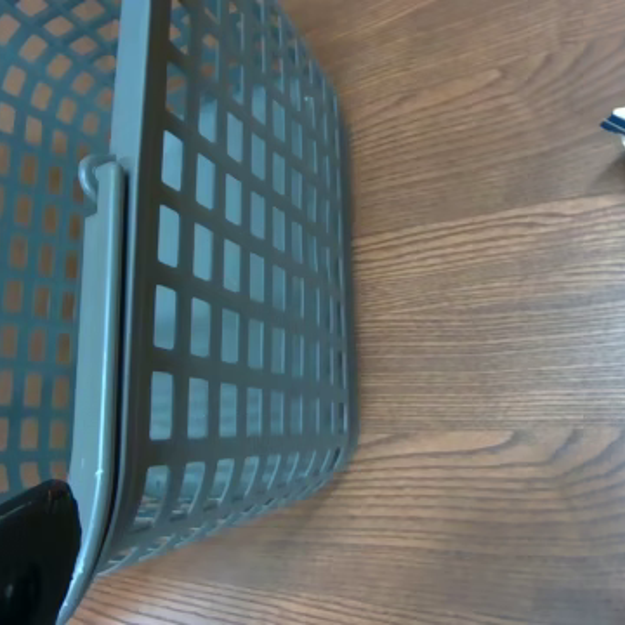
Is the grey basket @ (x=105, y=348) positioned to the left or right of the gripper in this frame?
left
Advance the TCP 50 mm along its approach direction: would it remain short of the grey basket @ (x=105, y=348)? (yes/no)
yes
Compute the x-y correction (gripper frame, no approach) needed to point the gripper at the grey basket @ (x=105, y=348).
left by 85 mm, down by 20 mm
